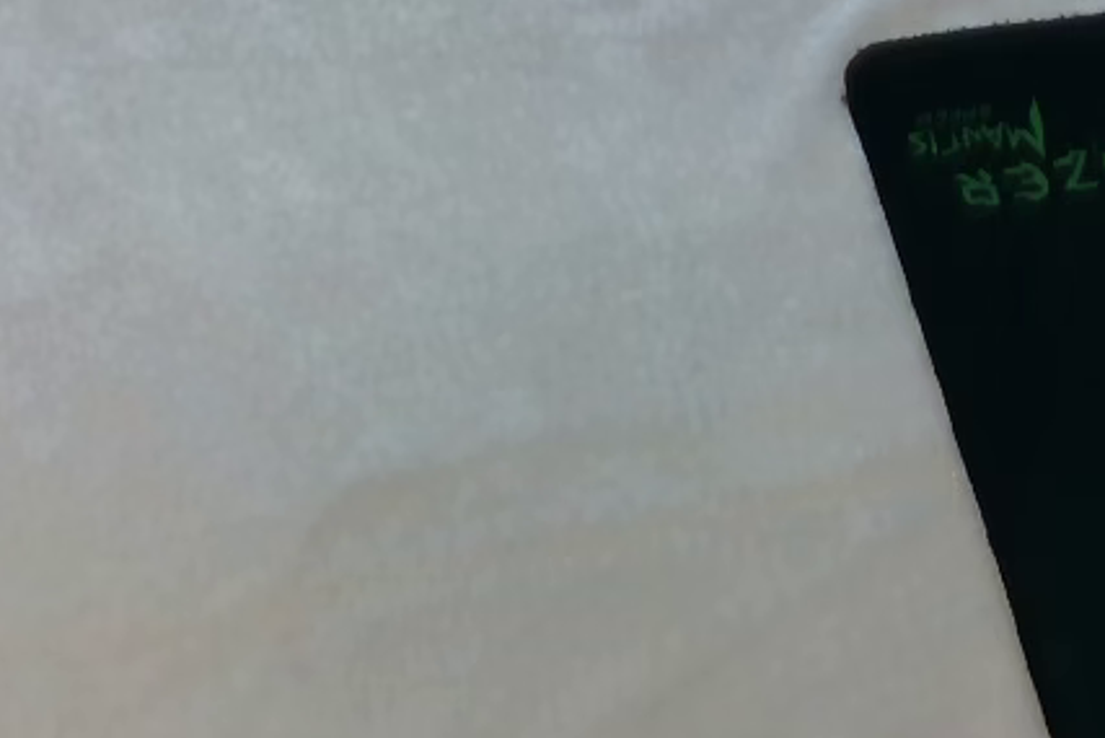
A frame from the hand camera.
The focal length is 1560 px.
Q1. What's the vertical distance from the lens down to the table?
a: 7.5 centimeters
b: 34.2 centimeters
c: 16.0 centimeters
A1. b

